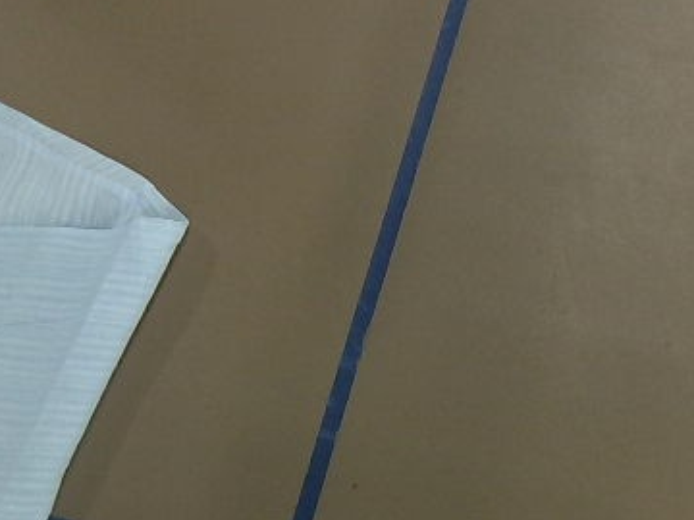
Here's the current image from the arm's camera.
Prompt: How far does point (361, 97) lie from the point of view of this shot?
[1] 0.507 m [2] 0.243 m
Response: [1]

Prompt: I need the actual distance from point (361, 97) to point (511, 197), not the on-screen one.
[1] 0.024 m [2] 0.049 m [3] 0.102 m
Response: [3]

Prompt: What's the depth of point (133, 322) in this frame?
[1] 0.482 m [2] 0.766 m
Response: [1]

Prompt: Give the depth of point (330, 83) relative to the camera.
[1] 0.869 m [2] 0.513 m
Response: [2]

